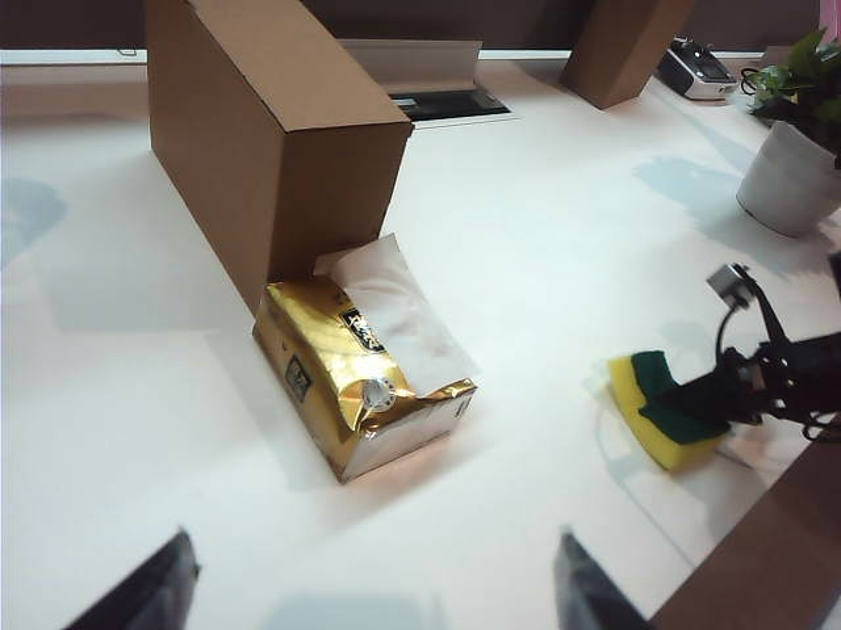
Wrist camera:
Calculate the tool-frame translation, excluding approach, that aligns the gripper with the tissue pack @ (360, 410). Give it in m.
Left: 0.037 meters, then down: 0.148 meters.
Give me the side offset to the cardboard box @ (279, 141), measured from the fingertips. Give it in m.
Left: 0.081 meters.
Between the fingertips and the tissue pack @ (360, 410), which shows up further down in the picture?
The fingertips.
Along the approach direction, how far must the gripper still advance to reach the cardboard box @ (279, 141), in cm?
28.4 centimeters.
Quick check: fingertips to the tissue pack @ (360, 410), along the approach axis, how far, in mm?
227 millimeters.
